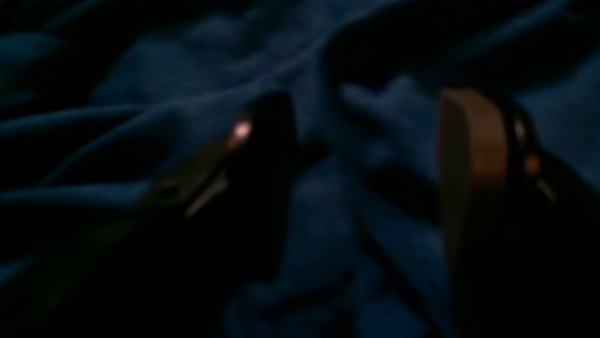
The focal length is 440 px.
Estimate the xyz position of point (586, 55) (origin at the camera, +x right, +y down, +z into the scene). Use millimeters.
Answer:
(75, -30, 102)

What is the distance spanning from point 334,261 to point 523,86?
0.075 m

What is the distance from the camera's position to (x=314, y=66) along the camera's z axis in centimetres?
14.2

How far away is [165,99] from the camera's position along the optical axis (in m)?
0.172

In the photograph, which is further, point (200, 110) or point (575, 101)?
point (200, 110)

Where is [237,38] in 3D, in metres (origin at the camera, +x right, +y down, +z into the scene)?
(-0.022, -0.047, 0.164)

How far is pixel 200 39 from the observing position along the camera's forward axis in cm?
17.1

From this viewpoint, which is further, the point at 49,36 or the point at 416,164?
the point at 49,36

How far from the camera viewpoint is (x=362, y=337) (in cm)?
12.1

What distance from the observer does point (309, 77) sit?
144 mm

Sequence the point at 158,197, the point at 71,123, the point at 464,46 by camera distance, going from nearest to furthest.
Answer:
the point at 158,197, the point at 464,46, the point at 71,123

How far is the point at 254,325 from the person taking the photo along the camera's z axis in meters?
0.143

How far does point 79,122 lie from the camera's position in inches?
7.11

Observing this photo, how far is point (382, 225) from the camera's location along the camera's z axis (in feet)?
0.407

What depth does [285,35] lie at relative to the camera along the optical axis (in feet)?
0.506

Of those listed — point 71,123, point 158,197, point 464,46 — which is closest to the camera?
point 158,197

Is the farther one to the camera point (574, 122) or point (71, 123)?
point (71, 123)

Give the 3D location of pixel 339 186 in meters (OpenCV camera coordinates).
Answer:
(0.013, 0.005, 0.136)

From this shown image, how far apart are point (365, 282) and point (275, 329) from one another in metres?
0.034

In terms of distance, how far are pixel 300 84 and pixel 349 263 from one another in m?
0.060

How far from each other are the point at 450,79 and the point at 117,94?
13.1 centimetres

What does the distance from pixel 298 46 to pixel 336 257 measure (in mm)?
72

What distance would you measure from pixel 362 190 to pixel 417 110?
2.9 centimetres
